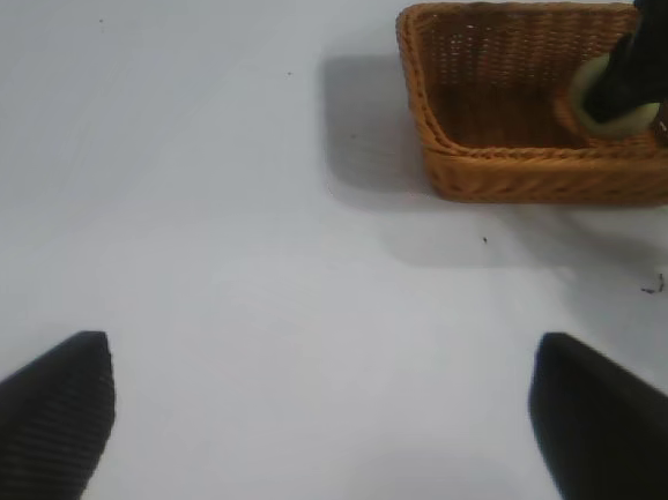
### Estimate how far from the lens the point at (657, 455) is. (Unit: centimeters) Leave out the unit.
8.3

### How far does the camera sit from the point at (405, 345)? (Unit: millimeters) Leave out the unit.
353

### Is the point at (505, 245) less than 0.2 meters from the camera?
No.

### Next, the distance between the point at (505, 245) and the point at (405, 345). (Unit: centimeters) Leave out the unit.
10.3

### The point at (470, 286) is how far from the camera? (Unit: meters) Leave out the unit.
0.378

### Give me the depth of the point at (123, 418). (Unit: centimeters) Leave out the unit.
32.5

